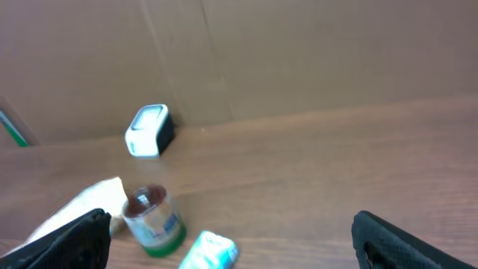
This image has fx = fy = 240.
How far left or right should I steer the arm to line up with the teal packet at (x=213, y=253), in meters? Left: 0.031 m
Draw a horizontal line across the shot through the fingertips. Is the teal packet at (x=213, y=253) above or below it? Below
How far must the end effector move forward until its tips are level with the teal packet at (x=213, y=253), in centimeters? Approx. 14.1 cm
